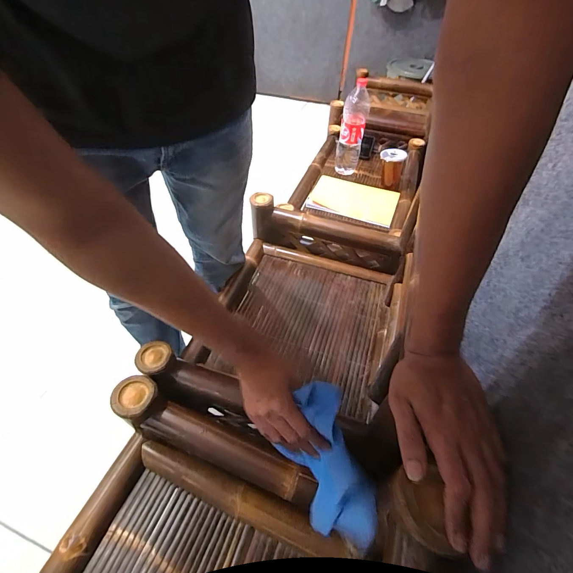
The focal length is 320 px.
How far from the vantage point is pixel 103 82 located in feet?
1.260

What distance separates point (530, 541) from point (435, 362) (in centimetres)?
15.0

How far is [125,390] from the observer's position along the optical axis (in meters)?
0.552

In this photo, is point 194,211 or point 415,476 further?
point 194,211

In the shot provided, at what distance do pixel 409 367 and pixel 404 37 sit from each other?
7.879 feet

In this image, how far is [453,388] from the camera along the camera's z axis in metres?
0.316

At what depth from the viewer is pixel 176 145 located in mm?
505

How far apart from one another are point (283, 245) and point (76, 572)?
2.833ft

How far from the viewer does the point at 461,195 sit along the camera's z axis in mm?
241

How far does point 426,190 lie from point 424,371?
0.182 m

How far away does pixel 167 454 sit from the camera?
592 mm

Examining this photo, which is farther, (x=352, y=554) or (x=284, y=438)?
(x=352, y=554)

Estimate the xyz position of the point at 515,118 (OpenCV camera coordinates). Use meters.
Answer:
(0.141, -0.104, 0.196)

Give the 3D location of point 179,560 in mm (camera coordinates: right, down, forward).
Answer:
(-174, 446, 515)

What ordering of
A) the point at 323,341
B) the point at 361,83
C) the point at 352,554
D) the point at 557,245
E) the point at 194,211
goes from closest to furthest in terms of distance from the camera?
the point at 557,245 → the point at 352,554 → the point at 194,211 → the point at 323,341 → the point at 361,83

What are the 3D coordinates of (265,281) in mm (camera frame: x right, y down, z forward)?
(-61, -14, 930)

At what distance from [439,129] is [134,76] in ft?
1.238

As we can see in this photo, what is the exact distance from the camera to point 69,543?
19.96 inches

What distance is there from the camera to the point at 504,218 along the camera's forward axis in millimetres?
252

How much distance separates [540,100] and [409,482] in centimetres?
31.2

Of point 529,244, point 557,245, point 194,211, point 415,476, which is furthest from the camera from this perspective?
point 194,211

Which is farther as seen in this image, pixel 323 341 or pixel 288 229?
pixel 288 229

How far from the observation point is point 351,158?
1.231m
